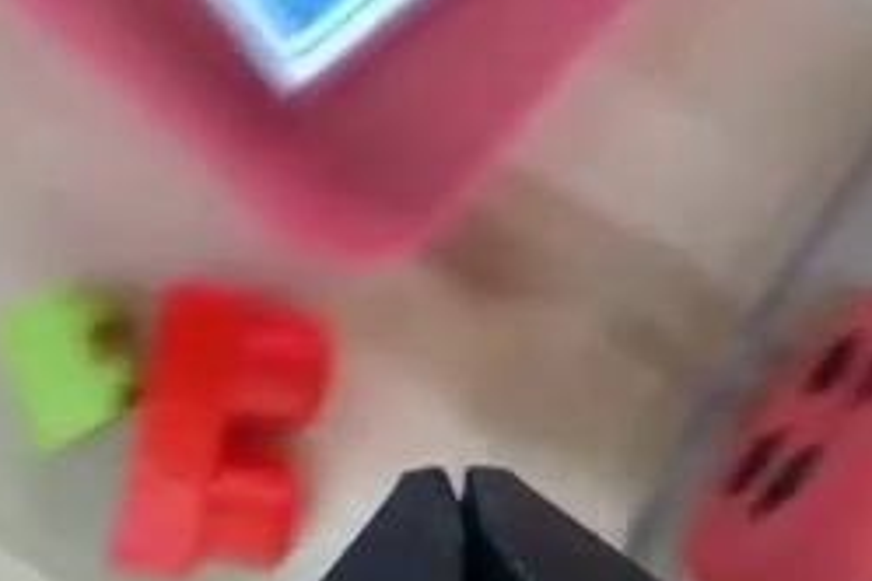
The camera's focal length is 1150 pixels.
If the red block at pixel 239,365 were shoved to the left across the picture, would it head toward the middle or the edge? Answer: The edge.
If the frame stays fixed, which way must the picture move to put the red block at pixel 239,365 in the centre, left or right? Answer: Right.
